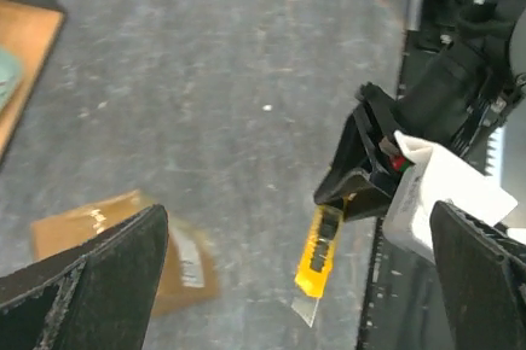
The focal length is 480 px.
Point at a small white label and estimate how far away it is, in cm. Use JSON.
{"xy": [191, 267], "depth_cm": 40.7}
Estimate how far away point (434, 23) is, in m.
0.607
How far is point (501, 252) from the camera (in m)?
0.101
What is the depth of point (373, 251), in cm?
53.2
